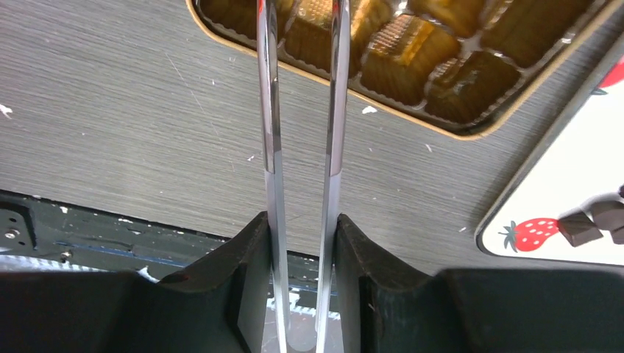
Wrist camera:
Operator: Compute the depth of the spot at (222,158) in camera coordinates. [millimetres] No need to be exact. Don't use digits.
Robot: Two hundred seventy-four millimetres
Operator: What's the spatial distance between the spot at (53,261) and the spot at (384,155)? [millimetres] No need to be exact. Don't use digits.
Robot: Three hundred ninety-three millimetres
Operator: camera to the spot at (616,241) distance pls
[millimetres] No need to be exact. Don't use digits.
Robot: Three hundred fifteen millimetres
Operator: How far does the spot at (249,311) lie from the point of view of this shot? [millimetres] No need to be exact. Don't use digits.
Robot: Ninety-four millimetres
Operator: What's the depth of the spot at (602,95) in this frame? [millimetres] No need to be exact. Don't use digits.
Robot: Two hundred thirty-one millimetres
